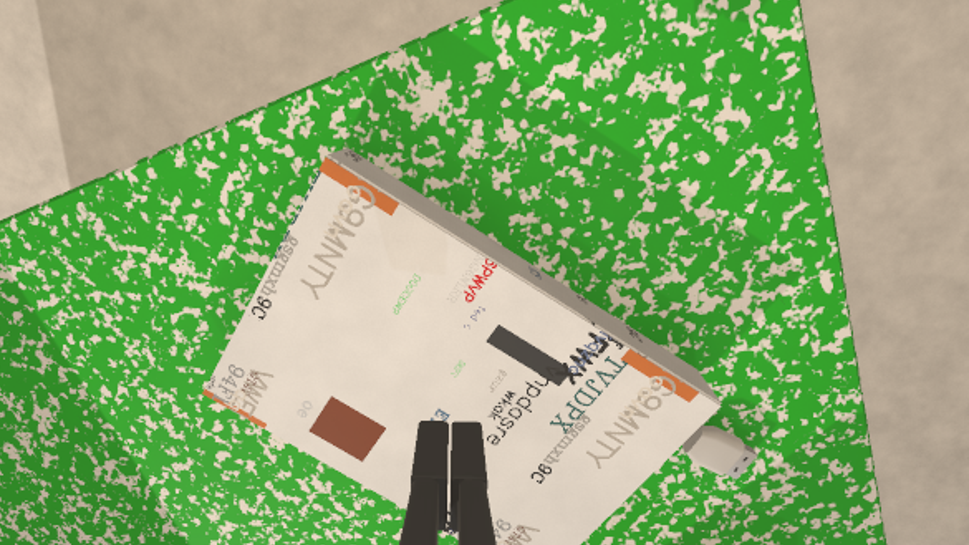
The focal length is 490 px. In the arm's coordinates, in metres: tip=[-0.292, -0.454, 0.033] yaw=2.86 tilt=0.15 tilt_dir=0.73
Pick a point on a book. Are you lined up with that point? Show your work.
Book: at (451, 345)
Where the gripper would land: (459, 371)
Offset right in the image ≈ -0.004 m
Offset up in the image ≈ 0.012 m
Image right, in the arm's axes = (cos(yaw), sin(yaw)) = (cos(2.86), sin(2.86)) = (-0.961, 0.278)
Image up, in the arm's axes = (-sin(yaw), cos(yaw)) = (-0.278, -0.961)
Move = offset right * image right + offset up * image up = -0.004 * (-0.961, 0.278) + 0.012 * (-0.278, -0.961) = (0.001, -0.013) m
Target = tip + move = (-0.292, -0.454) + (0.001, -0.013) = (-0.291, -0.467) m
Distance to move = sqrt(0.001^2 + (-0.013)^2) = 0.013 m
Lined up (within 0.02 m)? 0.013 < 0.02, so yes
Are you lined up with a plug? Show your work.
Plug: at (719, 451)
Where the gripper would land: (459, 371)
Offset right in the image ≈ 0.124 m
Offset up in the image ≈ -0.045 m
Image right, in the arm's axes = (cos(yaw), sin(yaw)) = (cos(2.86), sin(2.86)) = (-0.961, 0.278)
Image up, in the arm's axes = (-sin(yaw), cos(yaw)) = (-0.278, -0.961)
Move = offset right * image right + offset up * image up = 0.124 * (-0.961, 0.278) + (-0.045) * (-0.278, -0.961) = (-0.107, 0.078) m
Target = tip + move = (-0.292, -0.454) + (-0.107, 0.078) = (-0.399, -0.376) m
Distance to move = sqrt((-0.107)^2 + 0.078^2) = 0.132 m
Lined up (within 0.02 m)? 0.132 >= 0.02, so no
